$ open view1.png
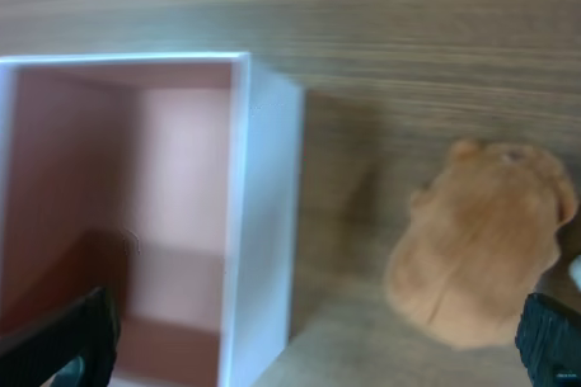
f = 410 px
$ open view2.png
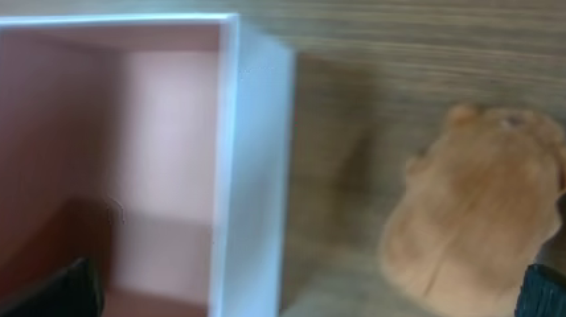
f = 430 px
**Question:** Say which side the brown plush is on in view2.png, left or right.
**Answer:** Right.

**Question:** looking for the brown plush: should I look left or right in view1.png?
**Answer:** Right.

